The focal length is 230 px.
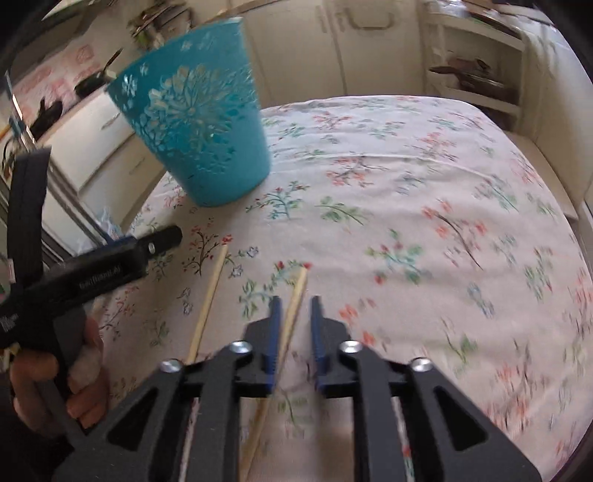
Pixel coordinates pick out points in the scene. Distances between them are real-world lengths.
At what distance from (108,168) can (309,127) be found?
3.858ft

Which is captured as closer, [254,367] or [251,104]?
[254,367]

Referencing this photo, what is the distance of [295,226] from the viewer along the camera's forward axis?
173 mm

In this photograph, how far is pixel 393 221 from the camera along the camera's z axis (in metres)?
0.152

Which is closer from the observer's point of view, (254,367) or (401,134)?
(254,367)

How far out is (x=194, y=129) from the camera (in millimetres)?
143

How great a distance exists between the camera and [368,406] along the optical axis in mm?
51

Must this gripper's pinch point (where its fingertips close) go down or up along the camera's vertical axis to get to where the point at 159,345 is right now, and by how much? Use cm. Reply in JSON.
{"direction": "down", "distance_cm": 3.6}

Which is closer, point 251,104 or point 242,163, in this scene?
point 251,104

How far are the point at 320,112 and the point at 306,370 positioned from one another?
1.044 ft

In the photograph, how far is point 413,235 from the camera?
14.1 centimetres

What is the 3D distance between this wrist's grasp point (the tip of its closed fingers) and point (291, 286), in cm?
1.9

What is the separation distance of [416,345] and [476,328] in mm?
39

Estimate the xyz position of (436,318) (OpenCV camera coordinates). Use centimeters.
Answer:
(7.8, 3.9, 10.6)

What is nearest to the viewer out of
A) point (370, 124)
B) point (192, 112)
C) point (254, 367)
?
point (254, 367)

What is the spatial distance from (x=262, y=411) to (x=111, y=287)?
0.107 meters

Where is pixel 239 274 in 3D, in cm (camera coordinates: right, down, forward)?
(-4.0, 1.8, 16.0)

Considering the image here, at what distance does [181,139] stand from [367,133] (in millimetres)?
196

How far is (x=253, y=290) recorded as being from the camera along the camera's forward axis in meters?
0.149

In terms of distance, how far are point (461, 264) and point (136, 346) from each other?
24.8 centimetres

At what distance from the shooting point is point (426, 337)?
10.2 centimetres

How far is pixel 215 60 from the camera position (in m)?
0.112

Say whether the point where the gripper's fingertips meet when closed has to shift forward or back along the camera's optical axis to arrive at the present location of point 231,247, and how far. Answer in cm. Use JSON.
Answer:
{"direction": "forward", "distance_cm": 4.8}

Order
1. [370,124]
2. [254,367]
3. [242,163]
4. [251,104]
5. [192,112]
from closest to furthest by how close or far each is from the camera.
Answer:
[254,367] < [192,112] < [251,104] < [242,163] < [370,124]

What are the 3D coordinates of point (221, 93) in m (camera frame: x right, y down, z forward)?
(-0.055, -0.115, 0.134)

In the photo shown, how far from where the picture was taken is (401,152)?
0.643ft

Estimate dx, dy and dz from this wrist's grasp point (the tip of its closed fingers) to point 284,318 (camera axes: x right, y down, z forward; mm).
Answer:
(-8, 5, 2)
